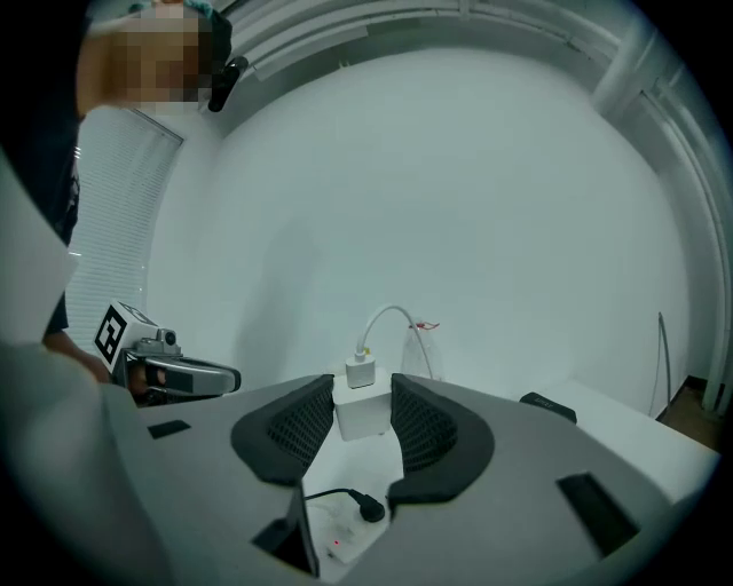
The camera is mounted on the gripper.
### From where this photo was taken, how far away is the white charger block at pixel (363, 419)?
roughly 9.8 centimetres

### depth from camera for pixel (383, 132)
roughly 53.4 centimetres

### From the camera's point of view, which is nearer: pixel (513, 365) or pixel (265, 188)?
pixel (513, 365)

